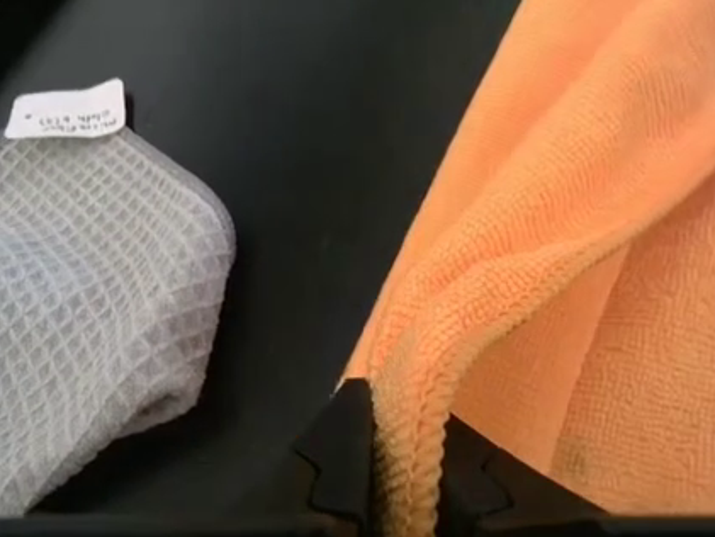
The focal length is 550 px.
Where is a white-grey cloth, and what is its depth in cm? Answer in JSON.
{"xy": [4, 342], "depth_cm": 18.9}
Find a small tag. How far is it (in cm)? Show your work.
Location: (82, 113)
Opposite edges: (7, 125), (124, 104)
Apparent size = √((124 − 7)² + (125 − 104)²) = 119 px
Physical size ≈ 5.2 cm
Distance from the camera = focal length × physical size / apparent size = 550 × 5.2 / 119 = 24.0 cm
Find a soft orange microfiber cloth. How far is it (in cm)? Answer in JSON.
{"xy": [619, 313], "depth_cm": 13.0}
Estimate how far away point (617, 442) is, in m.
0.121
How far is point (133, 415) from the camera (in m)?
0.155
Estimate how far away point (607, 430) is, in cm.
12.2
